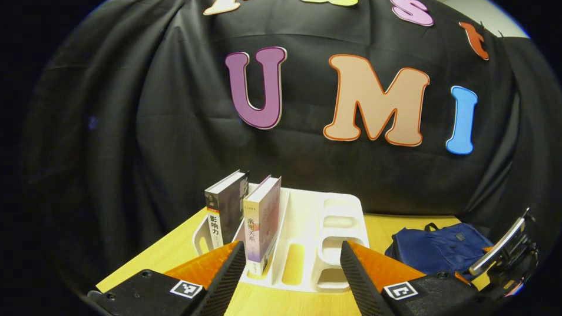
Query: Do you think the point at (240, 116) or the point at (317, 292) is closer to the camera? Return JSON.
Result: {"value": "point at (317, 292)"}
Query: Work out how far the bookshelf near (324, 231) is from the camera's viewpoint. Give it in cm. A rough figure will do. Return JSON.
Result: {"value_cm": 35}
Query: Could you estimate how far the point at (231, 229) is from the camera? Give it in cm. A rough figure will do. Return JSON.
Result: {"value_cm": 37}
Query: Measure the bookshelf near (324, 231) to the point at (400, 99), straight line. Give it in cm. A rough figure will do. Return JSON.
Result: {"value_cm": 48}
